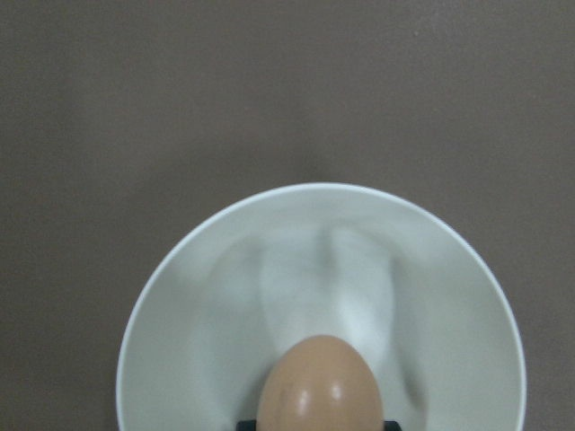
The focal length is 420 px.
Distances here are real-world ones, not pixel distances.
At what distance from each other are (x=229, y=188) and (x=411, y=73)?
88 mm

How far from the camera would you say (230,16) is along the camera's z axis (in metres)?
0.168

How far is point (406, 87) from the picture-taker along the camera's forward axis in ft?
0.560

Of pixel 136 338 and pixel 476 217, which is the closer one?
pixel 136 338

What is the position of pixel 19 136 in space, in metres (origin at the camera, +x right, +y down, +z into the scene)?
(-0.106, -0.032, 0.164)

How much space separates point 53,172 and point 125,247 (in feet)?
0.133

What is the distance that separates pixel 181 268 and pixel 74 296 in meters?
0.049

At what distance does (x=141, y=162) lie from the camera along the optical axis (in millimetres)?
166

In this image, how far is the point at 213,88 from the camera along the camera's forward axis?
0.167m

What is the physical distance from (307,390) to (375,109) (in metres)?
0.110

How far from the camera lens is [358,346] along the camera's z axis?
16.6cm

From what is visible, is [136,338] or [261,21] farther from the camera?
[261,21]

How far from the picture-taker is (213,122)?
0.167 m

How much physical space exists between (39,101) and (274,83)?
9.3 centimetres

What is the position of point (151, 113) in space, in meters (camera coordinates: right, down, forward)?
(-0.054, -0.042, 0.166)

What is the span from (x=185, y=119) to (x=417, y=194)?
0.098m

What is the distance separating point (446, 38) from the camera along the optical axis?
17.1cm

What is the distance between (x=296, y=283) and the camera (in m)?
0.164

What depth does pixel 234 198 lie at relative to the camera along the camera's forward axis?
168mm

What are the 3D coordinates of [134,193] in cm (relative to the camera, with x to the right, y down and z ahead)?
(-6.1, -1.0, 16.6)
